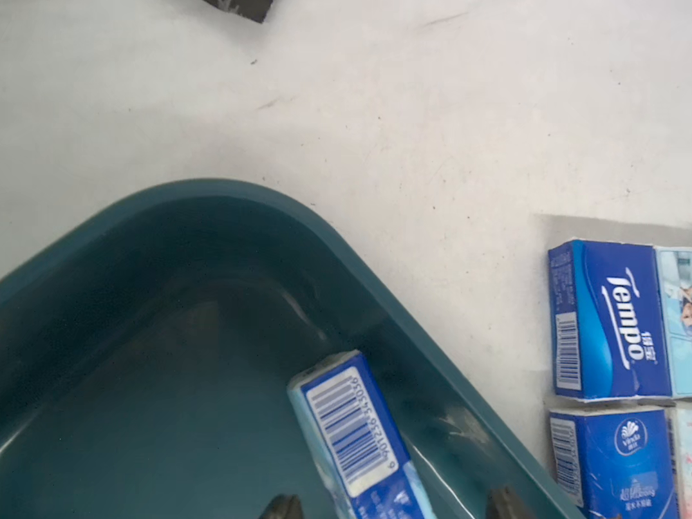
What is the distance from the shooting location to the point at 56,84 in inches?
7.52

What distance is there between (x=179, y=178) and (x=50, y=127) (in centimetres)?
5.1

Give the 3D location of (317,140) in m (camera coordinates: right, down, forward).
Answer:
(-0.012, -0.053, 0.211)

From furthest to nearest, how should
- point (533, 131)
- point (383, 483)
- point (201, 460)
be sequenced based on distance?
point (533, 131), point (201, 460), point (383, 483)

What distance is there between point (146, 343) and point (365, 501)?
0.102 meters

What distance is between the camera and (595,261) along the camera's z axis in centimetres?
20.3

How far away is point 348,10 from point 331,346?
0.528 ft

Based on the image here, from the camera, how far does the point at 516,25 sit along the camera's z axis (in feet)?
0.822

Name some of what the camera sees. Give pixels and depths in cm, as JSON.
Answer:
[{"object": "barcoded blue packet", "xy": [366, 464], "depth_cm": 14.6}, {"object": "box", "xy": [210, 190], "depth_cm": 13.3}]

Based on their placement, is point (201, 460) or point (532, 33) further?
point (532, 33)

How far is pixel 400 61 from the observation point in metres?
0.228

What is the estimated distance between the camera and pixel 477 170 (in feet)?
0.745

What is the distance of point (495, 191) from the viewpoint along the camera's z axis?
227 mm

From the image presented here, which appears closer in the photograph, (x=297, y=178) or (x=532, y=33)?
(x=297, y=178)

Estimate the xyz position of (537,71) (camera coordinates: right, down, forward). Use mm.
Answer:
(114, -104, 248)

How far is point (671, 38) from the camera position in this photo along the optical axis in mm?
280

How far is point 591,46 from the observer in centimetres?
26.1

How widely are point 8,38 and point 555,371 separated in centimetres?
28.2
